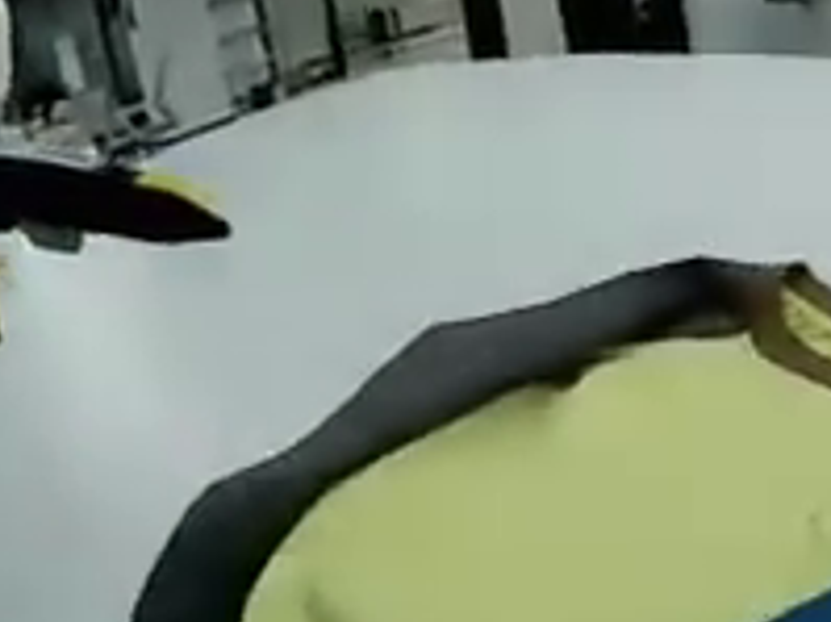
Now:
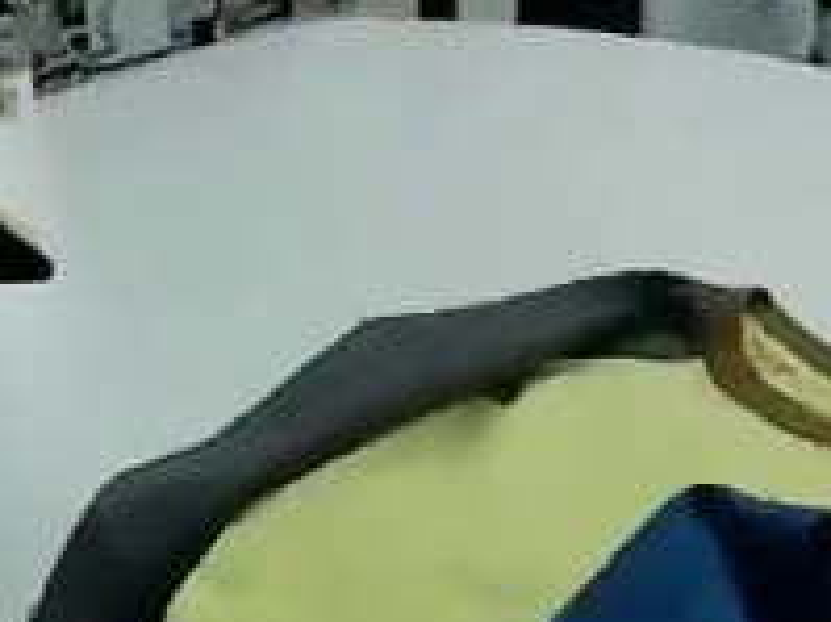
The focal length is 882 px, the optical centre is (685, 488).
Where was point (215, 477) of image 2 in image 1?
[298, 474]
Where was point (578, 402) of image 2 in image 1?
[633, 381]
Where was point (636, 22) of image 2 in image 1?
[684, 42]
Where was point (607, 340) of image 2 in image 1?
[660, 324]
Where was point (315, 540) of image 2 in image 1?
[391, 517]
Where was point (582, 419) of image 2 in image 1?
[637, 394]
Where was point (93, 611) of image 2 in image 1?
[192, 597]
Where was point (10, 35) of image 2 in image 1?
[68, 121]
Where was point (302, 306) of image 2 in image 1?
[374, 328]
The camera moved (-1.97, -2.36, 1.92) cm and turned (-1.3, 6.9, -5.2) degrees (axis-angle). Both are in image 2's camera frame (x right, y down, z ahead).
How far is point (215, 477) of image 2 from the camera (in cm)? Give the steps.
In image 1: (298, 474)
Lens distortion: too large to triangulate
Depth by eye ≈ 26.4 cm
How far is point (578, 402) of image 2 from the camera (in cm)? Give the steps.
In image 1: (633, 381)
Lens distortion: small
With the camera's turn undone = (633, 381) rotated by (1.3, -6.9, 5.2) degrees = (536, 350)
Shift in y = 350 − 402 = -52 px
Pixels from centre = 350 − 488 = -138 px
Depth = (focal length × move down − pixels from centre × move ahead) / shift = (882 × (-2.36) − (-138) × 1.92) / (-52) = (-2081.52 − (-264.96)) / (-52) = -1816.56 / (-52) = 34.9 cm
